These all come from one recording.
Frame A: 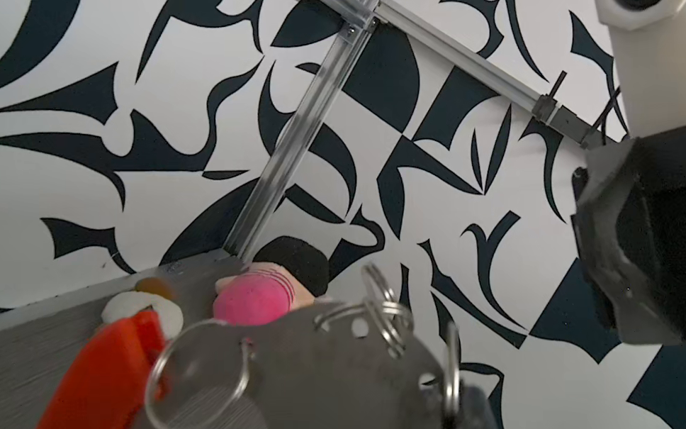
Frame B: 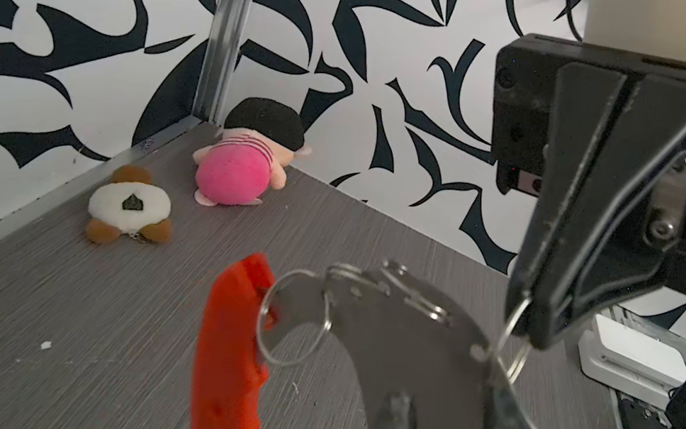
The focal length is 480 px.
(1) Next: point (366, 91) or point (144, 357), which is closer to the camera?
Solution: point (144, 357)
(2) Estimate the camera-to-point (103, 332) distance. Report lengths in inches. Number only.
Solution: 20.0
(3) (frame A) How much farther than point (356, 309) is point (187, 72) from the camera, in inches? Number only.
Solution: 18.2
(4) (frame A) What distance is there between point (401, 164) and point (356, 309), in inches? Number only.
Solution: 26.8
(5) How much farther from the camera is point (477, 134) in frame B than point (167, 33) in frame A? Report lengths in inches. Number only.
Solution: 8.9
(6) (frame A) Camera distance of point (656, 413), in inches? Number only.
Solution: 25.9
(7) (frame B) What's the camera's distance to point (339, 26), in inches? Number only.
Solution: 29.1
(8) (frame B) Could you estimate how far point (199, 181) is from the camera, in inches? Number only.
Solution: 26.7
